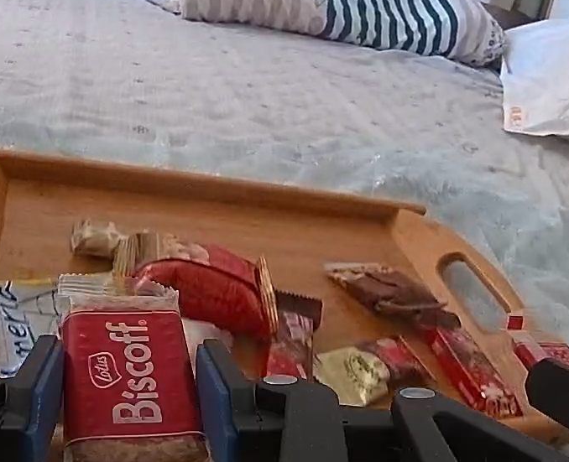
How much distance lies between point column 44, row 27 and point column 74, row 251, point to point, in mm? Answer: 596 mm
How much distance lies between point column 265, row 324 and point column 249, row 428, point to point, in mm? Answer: 223 mm
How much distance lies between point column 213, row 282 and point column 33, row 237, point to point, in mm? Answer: 121 mm
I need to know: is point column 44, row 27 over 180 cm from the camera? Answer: no
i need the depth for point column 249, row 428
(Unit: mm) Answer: 103 mm
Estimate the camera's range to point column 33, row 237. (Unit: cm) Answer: 35.5 cm
